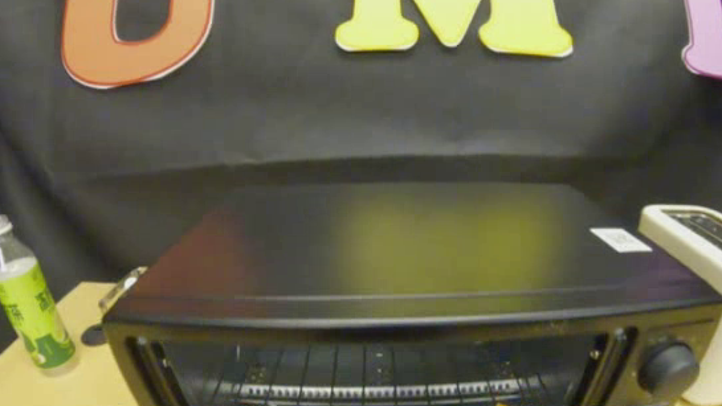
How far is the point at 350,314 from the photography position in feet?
0.58

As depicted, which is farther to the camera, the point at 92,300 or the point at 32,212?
the point at 32,212

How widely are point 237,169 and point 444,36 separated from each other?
14.11 inches

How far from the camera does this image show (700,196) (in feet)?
1.92

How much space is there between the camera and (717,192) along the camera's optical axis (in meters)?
0.58

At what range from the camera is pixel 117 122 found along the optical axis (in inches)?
22.04

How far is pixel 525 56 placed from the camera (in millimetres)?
550

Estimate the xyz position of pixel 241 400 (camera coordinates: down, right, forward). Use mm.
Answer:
(180, -100, 301)

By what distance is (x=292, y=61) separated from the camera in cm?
55.6

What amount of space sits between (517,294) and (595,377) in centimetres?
7.6

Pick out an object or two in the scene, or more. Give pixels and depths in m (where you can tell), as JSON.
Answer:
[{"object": "green-labelled bottle", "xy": [28, 299], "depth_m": 0.328}, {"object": "wire rack", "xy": [372, 381]}, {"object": "black toaster oven", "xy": [410, 299], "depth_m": 0.186}]

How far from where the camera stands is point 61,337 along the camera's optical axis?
0.36 metres

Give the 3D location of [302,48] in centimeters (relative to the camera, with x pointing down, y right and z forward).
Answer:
(-24.9, -8.2, 55.3)

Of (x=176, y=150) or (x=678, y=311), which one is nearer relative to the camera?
(x=678, y=311)

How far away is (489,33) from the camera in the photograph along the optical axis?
1.793 ft

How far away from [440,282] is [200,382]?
170 millimetres

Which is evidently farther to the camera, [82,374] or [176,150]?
[176,150]

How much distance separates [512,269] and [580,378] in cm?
8.5
